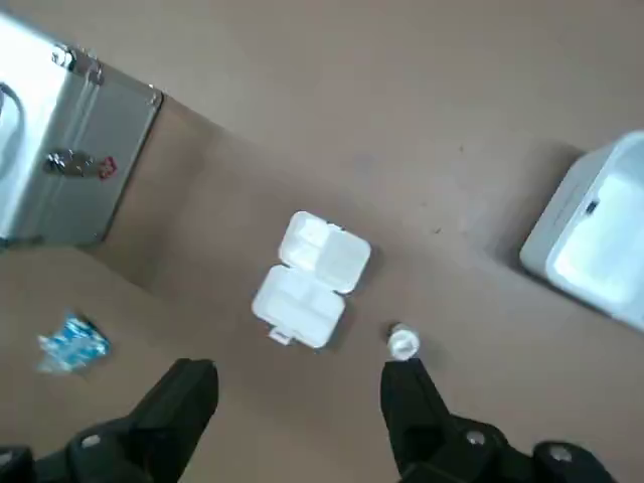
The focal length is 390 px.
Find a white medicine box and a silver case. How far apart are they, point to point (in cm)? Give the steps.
White medicine box: pixel (298, 299), depth ≈ 51.3 cm
Silver case: pixel (65, 101), depth ≈ 42.1 cm
Offset in the image plane ≈ 33.7 cm
Depth offset = 51.3 − 42.1 = 9.2 cm
Total distance = √(offset in the image plane² + depth offset²) = √(33.7² + 9.2²) = 34.9 cm
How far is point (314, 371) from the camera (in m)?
0.530
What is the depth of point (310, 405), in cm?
53.4
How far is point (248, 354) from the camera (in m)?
0.551
